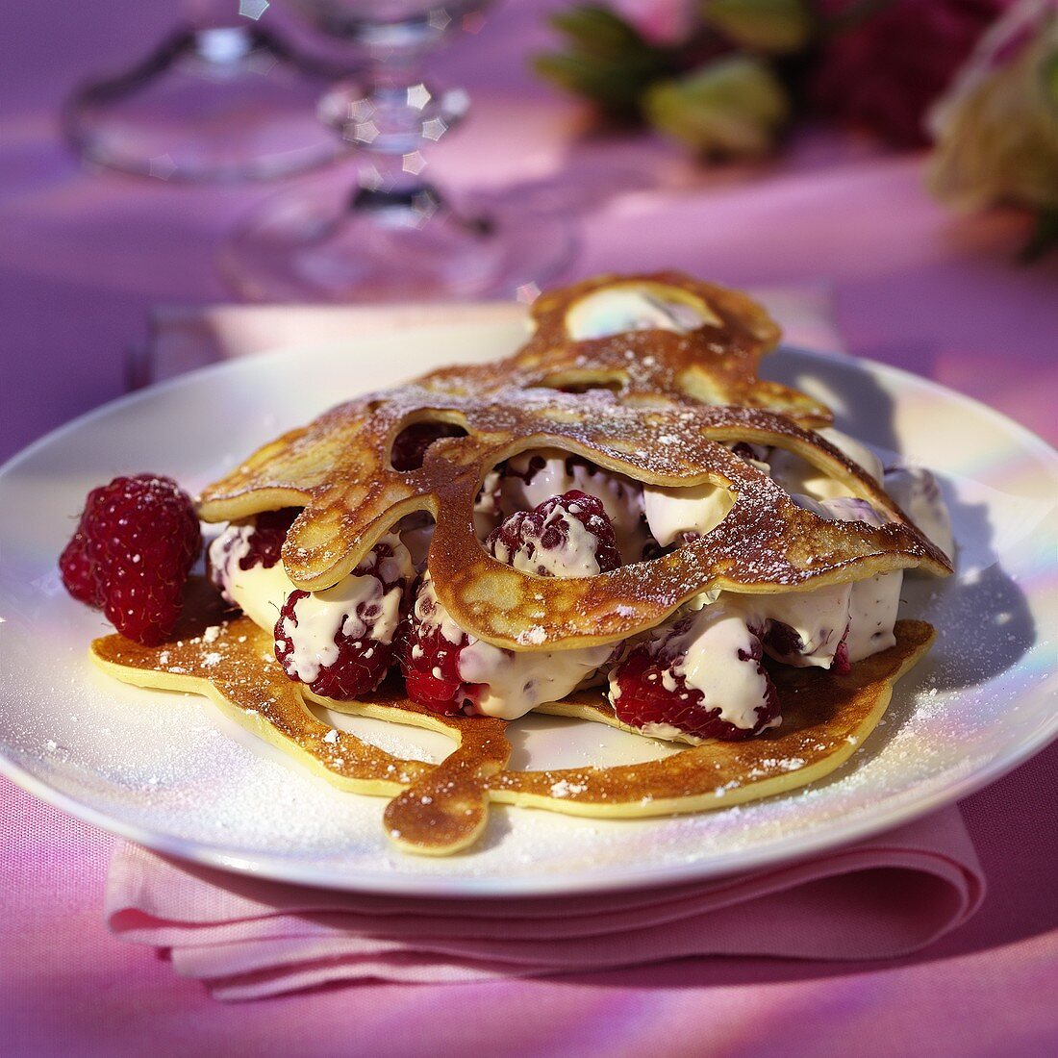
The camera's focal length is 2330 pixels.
Input: If you measured the dessert on plate seen at (542, 571) with a tape, what would you get along its longest side (inches)? Round it.
Output: 7
Input: How much distance separates the camera from the folded napkin seen at (543, 928) (inches)? Round it.
Output: 16
Input: how long is the golden brown pancake seen at (524, 610)
[inches] Round it.
Output: 6
